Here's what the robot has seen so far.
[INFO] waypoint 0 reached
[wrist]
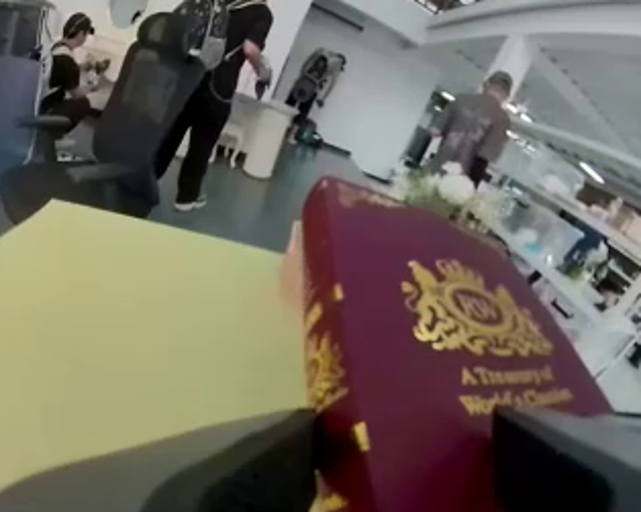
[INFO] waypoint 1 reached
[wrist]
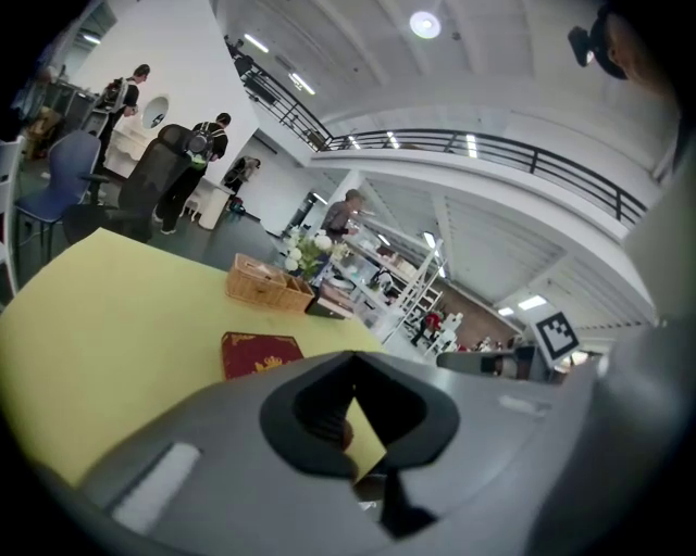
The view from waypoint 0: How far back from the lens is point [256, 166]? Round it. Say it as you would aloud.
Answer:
three hundred five centimetres
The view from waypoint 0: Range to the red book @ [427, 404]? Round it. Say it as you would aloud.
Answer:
nine centimetres
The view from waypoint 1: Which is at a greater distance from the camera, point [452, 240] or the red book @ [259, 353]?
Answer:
point [452, 240]
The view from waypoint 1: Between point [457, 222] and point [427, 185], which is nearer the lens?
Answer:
point [427, 185]
